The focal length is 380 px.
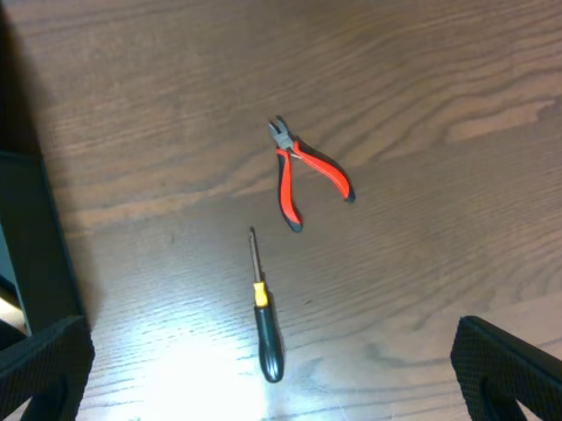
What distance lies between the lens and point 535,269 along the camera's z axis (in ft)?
1.316

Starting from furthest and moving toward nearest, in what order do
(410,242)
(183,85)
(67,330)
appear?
(410,242), (183,85), (67,330)

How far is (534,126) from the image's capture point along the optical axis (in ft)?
1.291

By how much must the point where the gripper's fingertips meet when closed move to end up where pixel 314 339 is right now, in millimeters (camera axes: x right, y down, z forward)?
(37, 97, 292)

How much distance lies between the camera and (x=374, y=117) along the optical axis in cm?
38.1

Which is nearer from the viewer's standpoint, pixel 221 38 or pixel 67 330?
pixel 67 330

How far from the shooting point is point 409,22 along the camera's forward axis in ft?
1.243

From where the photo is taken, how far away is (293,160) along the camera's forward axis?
0.376 m

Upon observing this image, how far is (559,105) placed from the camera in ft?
1.294

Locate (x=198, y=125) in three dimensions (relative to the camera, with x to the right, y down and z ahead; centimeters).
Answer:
(-8.1, -8.3, 36.8)

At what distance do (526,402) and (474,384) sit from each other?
0.016m

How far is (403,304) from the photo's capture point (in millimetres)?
392

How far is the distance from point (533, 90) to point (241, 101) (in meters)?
0.297

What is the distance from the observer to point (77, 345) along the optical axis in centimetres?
8.8

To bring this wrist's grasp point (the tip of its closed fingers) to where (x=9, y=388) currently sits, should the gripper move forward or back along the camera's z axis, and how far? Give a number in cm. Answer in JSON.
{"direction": "back", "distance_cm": 3.0}

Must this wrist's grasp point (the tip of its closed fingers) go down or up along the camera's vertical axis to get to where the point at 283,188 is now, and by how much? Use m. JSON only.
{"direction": "up", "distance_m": 0.056}

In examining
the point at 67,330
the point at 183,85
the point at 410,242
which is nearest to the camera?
the point at 67,330

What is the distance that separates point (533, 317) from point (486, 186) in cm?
14.8

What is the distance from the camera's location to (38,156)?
1.174 ft

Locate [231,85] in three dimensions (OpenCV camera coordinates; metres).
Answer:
(-0.049, -0.122, 0.369)

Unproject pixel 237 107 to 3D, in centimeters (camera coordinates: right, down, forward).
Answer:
(-4.3, -10.1, 37.0)

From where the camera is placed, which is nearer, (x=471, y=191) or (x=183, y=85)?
(x=183, y=85)

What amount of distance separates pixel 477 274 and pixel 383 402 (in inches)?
6.49

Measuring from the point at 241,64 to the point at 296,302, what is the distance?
0.241 meters

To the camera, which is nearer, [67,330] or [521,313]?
[67,330]

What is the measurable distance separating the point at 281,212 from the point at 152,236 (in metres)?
0.129

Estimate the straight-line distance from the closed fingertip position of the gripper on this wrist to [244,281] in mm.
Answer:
288
